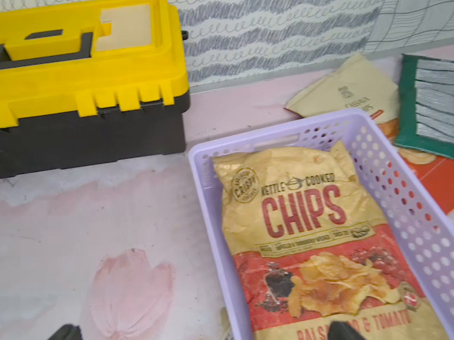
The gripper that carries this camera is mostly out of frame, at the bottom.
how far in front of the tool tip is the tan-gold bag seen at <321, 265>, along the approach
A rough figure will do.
19 cm
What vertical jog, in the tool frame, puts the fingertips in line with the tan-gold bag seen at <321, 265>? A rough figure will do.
14 cm down
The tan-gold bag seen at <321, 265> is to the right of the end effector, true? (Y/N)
Y
